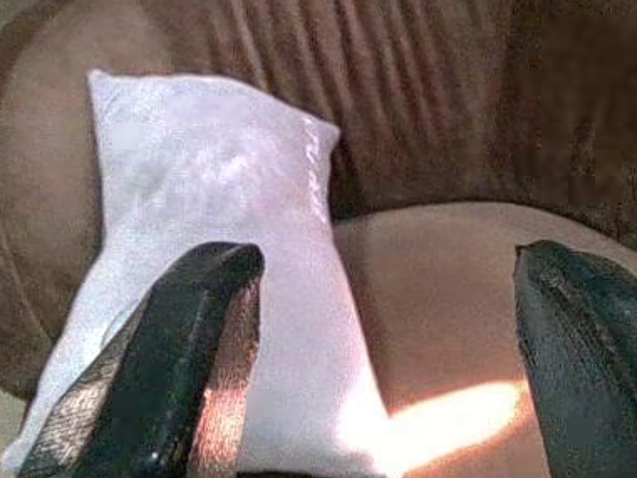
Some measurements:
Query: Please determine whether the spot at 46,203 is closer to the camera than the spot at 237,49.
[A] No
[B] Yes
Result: B
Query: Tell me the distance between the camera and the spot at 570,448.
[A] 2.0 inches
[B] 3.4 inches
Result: B
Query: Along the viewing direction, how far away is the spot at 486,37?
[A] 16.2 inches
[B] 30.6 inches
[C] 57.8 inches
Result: B
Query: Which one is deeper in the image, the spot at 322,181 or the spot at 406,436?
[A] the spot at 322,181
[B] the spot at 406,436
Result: A
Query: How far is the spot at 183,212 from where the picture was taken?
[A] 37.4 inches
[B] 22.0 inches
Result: B
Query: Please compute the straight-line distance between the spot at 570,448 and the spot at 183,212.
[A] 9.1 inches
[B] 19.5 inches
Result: B
